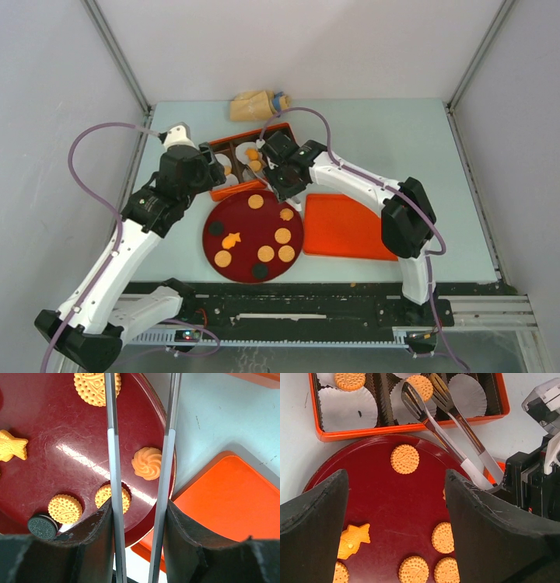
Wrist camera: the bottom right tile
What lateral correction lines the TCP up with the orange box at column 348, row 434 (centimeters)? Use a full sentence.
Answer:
To line the gripper up with the orange box at column 348, row 434, it needs to move 6.6 centimeters to the left.
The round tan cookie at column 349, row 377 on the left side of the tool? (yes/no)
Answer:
yes
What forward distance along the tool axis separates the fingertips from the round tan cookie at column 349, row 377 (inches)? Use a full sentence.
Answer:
Counting only the direction the gripper points, the round tan cookie at column 349, row 377 is ahead of the jaw tips by 9.6 inches.
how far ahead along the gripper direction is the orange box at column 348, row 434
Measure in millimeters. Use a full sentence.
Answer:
The axial distance from the jaws to the orange box at column 348, row 434 is 148 millimeters.
